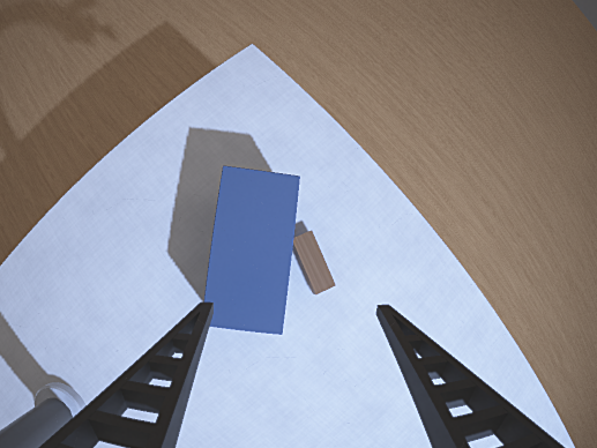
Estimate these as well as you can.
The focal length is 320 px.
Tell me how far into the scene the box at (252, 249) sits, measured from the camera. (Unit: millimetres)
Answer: 320 mm
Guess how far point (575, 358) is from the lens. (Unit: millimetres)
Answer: 1463 mm
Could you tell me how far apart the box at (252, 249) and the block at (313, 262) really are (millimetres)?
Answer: 114 mm
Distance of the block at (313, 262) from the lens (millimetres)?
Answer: 410 mm
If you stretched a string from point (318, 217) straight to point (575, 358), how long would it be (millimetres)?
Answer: 2265 mm
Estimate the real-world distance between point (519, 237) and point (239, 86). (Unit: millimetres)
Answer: 1636 mm
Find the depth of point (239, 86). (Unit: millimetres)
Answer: 445 mm
